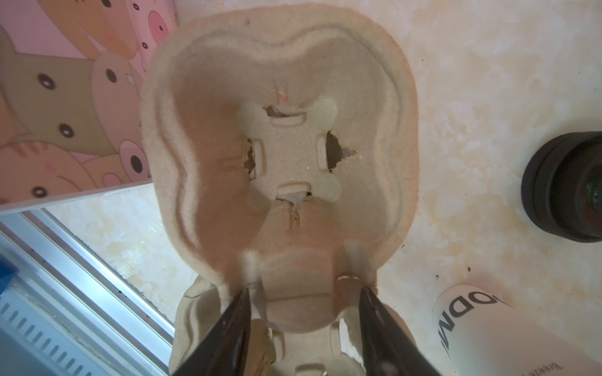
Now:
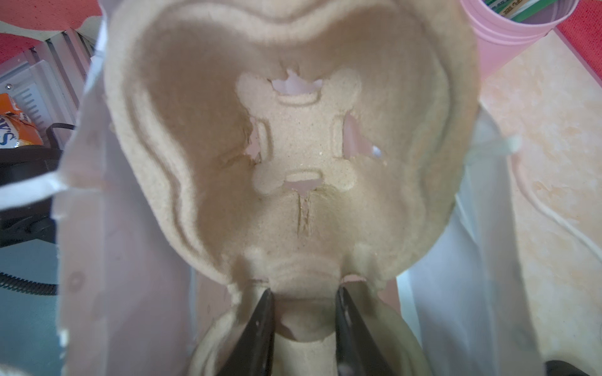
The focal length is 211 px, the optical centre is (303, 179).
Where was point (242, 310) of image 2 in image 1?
moved
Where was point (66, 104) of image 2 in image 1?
out of view
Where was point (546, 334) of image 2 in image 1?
[550, 102]
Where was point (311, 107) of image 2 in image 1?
moved
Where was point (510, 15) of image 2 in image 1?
out of view
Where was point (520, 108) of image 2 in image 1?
out of view
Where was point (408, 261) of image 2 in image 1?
moved
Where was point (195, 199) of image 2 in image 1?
moved
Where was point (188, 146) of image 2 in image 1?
moved
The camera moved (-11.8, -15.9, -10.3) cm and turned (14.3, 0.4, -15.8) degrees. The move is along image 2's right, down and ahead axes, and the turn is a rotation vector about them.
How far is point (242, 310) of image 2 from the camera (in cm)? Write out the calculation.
Same point in image 1: it moved, so can't triangulate
Depth by eye ≈ 9.1 cm
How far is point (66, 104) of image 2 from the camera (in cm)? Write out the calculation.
Same point in image 1: out of view, so can't triangulate
Depth by eye ≈ 35.4 cm
